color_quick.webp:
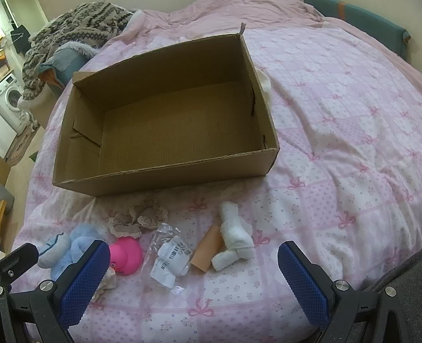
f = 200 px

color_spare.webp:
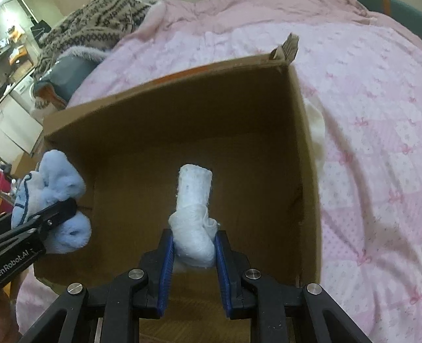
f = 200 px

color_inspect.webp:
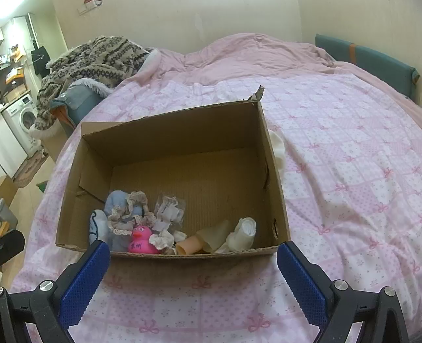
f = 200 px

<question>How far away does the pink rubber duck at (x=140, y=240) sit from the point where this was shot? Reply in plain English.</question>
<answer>The pink rubber duck at (x=140, y=240) appears at a camera distance of 24.2 centimeters.</answer>
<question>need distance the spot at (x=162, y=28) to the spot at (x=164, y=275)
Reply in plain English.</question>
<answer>The distance separating the spot at (x=162, y=28) and the spot at (x=164, y=275) is roughly 170.6 centimeters.</answer>
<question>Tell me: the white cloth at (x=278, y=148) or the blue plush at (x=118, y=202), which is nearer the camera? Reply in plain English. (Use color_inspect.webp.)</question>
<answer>Between the blue plush at (x=118, y=202) and the white cloth at (x=278, y=148), the nearer to the camera turns out to be the blue plush.</answer>
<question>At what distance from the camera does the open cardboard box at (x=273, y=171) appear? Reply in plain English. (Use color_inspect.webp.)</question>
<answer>The distance from the camera to the open cardboard box at (x=273, y=171) comes out to 21.0 centimeters.</answer>
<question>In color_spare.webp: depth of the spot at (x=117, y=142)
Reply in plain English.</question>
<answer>The camera is separated from the spot at (x=117, y=142) by 22.9 centimeters.</answer>
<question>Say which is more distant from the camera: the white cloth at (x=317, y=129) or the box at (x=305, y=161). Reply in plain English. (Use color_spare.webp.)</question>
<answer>Of the two, the white cloth at (x=317, y=129) and the box at (x=305, y=161), the farther is the white cloth.</answer>
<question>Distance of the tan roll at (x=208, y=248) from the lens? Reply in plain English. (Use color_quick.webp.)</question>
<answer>Along the camera's viewing axis, the tan roll at (x=208, y=248) is 20.2 centimeters out.</answer>
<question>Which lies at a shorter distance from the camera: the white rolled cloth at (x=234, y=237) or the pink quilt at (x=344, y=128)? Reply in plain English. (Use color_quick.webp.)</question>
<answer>Of the pink quilt at (x=344, y=128) and the white rolled cloth at (x=234, y=237), the one nearer the lens is the white rolled cloth.</answer>
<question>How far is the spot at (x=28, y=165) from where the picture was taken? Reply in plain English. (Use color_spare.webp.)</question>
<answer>The spot at (x=28, y=165) is at a depth of 150.0 centimeters.</answer>
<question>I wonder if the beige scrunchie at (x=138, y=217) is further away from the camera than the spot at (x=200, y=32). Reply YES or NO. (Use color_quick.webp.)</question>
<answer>NO</answer>
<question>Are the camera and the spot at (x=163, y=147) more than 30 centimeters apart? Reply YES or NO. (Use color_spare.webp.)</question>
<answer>NO</answer>
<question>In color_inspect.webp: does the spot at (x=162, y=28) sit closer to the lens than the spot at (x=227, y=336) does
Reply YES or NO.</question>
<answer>NO</answer>
